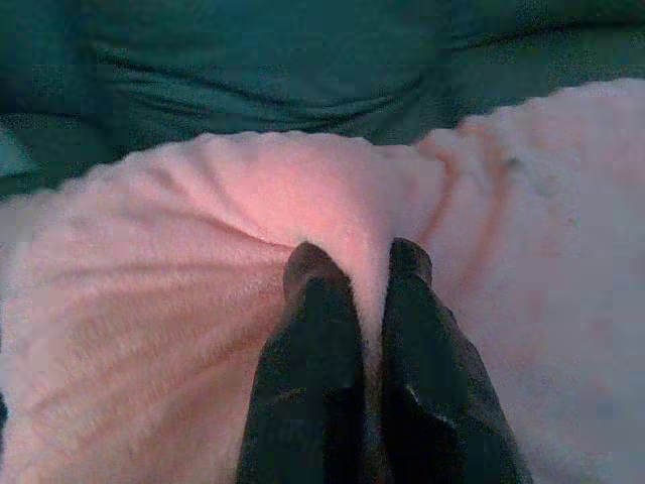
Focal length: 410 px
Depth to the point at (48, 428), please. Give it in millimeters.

87 mm

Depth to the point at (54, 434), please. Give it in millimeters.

85 mm

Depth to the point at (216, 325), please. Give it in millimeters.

102 mm

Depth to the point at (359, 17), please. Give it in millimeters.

524 mm

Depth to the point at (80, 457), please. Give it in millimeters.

80 mm

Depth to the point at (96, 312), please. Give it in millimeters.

106 mm

